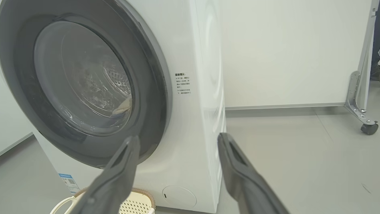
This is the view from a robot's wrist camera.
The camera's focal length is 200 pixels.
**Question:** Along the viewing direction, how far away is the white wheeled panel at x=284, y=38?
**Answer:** 937 millimetres.

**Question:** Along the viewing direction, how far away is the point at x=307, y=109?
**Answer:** 1151 millimetres.

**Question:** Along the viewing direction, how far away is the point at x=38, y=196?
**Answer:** 798 millimetres.

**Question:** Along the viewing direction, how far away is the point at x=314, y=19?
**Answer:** 886 millimetres.

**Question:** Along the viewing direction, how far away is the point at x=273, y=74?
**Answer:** 1016 millimetres.

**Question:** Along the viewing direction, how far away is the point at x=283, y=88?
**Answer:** 1041 millimetres.

